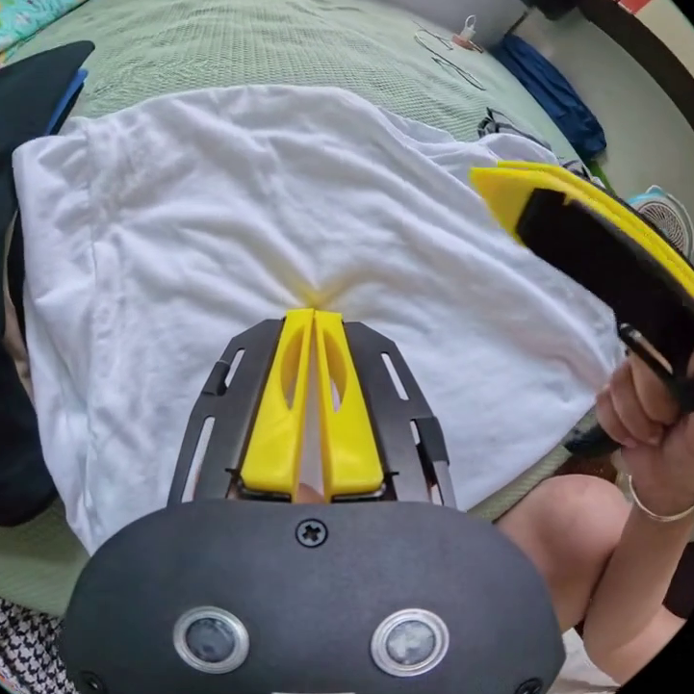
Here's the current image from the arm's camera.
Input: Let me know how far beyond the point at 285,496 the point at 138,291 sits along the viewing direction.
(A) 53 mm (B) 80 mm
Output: B
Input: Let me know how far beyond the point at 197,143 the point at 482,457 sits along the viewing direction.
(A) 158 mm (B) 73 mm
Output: B
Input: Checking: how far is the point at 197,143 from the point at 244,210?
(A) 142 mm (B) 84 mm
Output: B
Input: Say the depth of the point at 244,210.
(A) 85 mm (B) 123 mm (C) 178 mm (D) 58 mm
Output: C
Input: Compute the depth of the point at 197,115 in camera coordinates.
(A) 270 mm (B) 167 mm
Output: B
